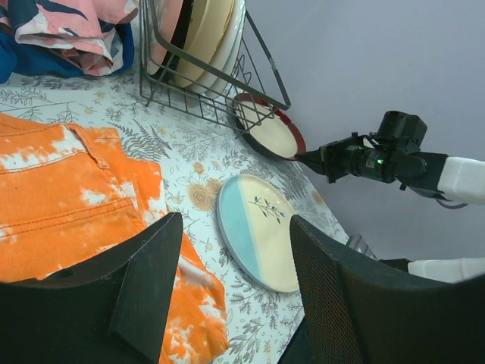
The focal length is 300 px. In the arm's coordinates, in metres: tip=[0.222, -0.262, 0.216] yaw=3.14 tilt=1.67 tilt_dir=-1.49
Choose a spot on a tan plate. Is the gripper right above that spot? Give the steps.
Tan plate: at (211, 14)
Going straight down, the gripper lands at: (82, 333)
Error right in the picture ≈ -0.032 m (as if seen from straight overhead; perspective puts the point's pixel right of the landing spot)
Error up in the picture ≈ 0.383 m
Picture right, in the arm's axes = (cos(yaw), sin(yaw)) = (cos(3.14), sin(3.14)) = (-1.000, 0.002)
Picture up, in the arm's axes = (-sin(yaw), cos(yaw)) = (-0.002, -1.000)
Move = error right × picture right + error up × picture up = -0.032 × (-1.000, 0.002) + 0.383 × (-0.002, -1.000) = (0.031, -0.383) m
Target = tip + move = (0.222, -0.262) + (0.031, -0.383) = (0.253, -0.645) m
Distance to move = √(0.031² + (-0.383)²) = 0.384 m
Lined up (within 0.02 m)? 0.384 ≥ 0.02, so no
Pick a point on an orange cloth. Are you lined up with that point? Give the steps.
Orange cloth: at (76, 197)
Going straight down, the gripper lands at: (82, 333)
Error right in the picture ≈ -0.058 m
Error up in the picture ≈ 0.090 m
Picture right, in the arm's axes = (cos(yaw), sin(yaw)) = (cos(3.14), sin(3.14)) = (-1.000, 0.002)
Picture up, in the arm's axes = (-sin(yaw), cos(yaw)) = (-0.002, -1.000)
Move = error right × picture right + error up × picture up = -0.058 × (-1.000, 0.002) + 0.090 × (-0.002, -1.000) = (0.058, -0.090) m
Target = tip + move = (0.222, -0.262) + (0.058, -0.090) = (0.280, -0.352) m
Distance to move = √(0.058² + (-0.090)²) = 0.107 m
Lined up (within 0.02 m)? 0.107 ≥ 0.02, so no
